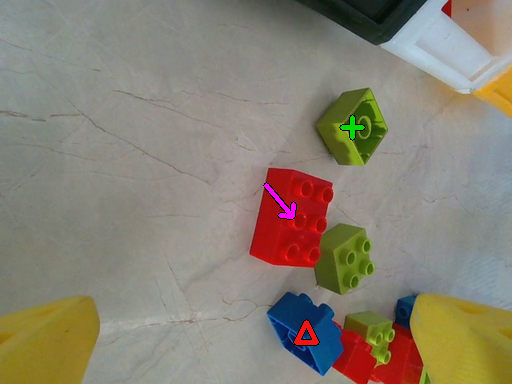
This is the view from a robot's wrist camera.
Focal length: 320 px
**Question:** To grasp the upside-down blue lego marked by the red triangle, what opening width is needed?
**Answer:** around 0.043 m

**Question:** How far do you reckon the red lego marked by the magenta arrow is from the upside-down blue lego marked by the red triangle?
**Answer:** around 0.060 m

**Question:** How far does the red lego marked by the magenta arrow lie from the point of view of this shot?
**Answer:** around 0.153 m

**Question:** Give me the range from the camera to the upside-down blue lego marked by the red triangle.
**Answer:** around 0.158 m

